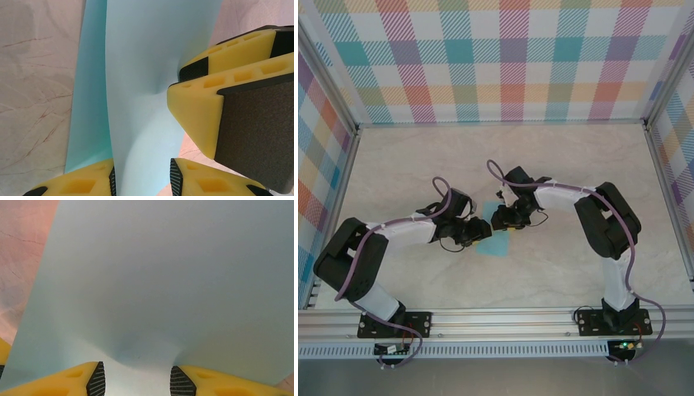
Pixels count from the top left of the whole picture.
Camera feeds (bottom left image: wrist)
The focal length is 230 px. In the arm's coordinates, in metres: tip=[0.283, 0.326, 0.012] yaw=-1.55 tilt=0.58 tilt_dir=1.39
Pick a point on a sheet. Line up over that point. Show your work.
Sheet: at (188, 249)
Where the gripper would land: (148, 365)
Offset right in the image ≈ 0.015 m
Offset up in the image ≈ 0.051 m
Image right, in the arm's axes = (cos(yaw), sin(yaw)) = (cos(-1.55), sin(-1.55)) = (0.021, -1.000)
Image up, in the arm's axes = (-sin(yaw), cos(yaw)) = (1.000, 0.021)
Move = offset right × image right + offset up × image up = 0.015 × (0.021, -1.000) + 0.051 × (1.000, 0.021) = (0.051, -0.014) m
Target = tip + move = (0.283, 0.326) + (0.051, -0.014) = (0.334, 0.312) m
Length of the move = √(0.051² + (-0.014)²) = 0.053 m
Lined up before the move (within 0.02 m)? 0.053 ≥ 0.02, so no
